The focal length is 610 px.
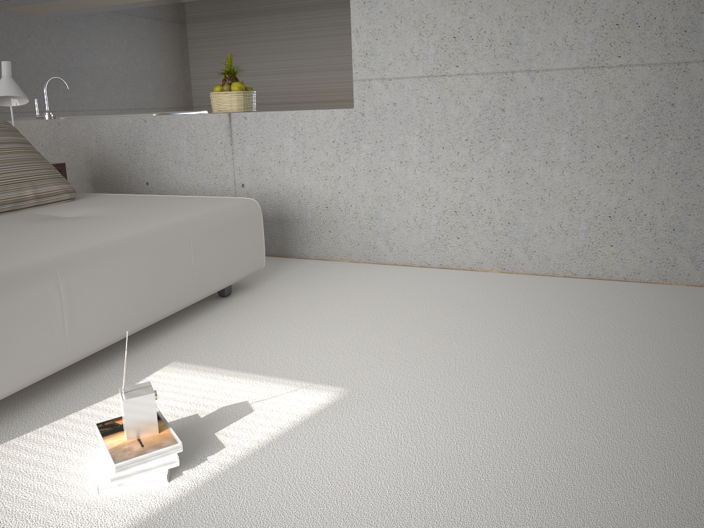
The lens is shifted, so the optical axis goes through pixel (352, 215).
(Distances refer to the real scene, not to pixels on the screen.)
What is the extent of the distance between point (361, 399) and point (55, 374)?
1281 millimetres

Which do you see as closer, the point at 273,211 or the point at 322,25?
the point at 273,211

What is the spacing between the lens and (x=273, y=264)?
161 inches

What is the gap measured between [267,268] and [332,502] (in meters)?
2.47

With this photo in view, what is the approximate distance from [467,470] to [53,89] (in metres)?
6.74

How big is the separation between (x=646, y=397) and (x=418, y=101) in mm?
2175

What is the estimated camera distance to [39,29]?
22.0 feet

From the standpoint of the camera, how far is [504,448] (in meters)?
1.83

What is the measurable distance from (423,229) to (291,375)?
170 cm

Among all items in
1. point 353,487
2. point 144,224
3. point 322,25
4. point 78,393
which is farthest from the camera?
point 322,25

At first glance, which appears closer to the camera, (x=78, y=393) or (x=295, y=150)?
(x=78, y=393)

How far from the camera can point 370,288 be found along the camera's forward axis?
347 centimetres

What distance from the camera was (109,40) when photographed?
7.66m

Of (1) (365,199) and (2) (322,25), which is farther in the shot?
(2) (322,25)

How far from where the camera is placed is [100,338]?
8.01 feet

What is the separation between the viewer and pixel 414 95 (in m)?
3.71

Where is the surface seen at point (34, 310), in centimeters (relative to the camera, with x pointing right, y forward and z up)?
(-112, 215, -34)

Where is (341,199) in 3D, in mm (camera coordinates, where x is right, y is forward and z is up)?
(-71, 4029, 108)

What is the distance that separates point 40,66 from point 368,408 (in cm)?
627

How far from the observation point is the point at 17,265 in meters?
2.16

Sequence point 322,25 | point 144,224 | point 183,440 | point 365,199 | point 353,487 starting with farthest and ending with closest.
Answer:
point 322,25 > point 365,199 > point 144,224 > point 183,440 > point 353,487

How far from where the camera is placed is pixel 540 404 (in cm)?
208

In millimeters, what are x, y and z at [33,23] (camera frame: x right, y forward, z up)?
(-3485, 6646, 2103)
